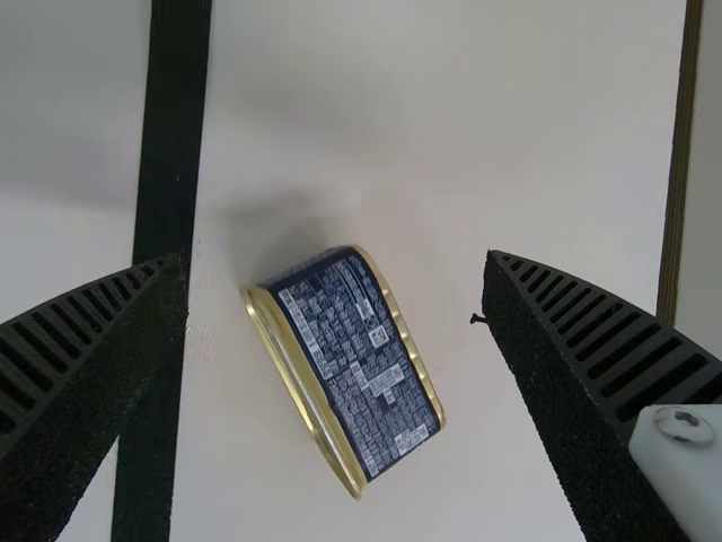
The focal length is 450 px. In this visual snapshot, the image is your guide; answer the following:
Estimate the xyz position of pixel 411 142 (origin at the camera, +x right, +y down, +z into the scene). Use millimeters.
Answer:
(25, -66, 228)

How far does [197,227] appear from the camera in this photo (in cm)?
19.7

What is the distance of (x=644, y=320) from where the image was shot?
8.1cm

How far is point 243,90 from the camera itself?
0.201m

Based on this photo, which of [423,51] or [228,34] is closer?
[228,34]

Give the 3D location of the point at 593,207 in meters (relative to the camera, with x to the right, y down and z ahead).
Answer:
(0.142, -0.039, 0.270)

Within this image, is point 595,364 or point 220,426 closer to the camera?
point 595,364

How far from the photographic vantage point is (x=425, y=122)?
23.1 centimetres

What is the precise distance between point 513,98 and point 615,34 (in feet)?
0.289

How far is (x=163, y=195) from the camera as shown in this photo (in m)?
0.192

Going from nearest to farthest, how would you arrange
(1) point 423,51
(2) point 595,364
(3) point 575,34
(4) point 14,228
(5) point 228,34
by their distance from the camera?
1. (2) point 595,364
2. (4) point 14,228
3. (5) point 228,34
4. (1) point 423,51
5. (3) point 575,34

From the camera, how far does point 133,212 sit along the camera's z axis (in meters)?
0.189

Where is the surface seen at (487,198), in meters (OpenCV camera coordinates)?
(0.070, -0.040, 0.245)

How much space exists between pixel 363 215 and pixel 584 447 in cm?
16.4

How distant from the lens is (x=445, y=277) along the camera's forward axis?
238 millimetres

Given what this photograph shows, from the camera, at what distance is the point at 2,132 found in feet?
0.569

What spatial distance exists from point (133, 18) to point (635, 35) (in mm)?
286

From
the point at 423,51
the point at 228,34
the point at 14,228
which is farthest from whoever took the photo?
the point at 423,51

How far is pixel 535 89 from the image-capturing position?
0.826 ft

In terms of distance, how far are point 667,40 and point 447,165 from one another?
0.605 feet

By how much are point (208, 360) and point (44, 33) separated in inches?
5.90

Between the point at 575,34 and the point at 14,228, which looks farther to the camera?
the point at 575,34

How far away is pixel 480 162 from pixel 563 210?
0.064 meters
